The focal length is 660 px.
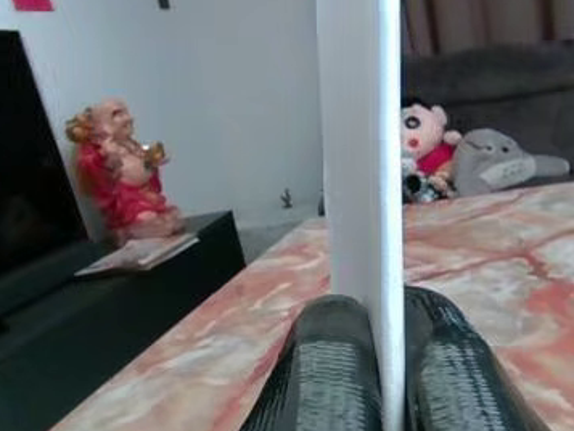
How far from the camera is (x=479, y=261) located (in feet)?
2.054

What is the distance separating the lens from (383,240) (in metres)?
0.075

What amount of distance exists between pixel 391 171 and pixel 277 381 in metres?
0.027

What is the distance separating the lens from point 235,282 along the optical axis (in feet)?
2.505

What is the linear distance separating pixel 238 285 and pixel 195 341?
152 millimetres

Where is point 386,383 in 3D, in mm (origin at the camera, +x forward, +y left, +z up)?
(70, -11, -18)

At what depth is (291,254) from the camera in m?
0.813

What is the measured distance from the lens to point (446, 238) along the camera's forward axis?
728 millimetres

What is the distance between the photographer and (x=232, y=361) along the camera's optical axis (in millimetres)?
537

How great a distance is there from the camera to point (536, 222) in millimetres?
711

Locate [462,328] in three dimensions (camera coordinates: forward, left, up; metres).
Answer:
(0.074, -0.020, -0.013)

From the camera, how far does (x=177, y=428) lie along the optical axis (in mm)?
445

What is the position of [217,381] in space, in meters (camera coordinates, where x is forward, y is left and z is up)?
(0.504, 0.054, -0.130)

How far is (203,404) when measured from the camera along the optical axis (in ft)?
1.542
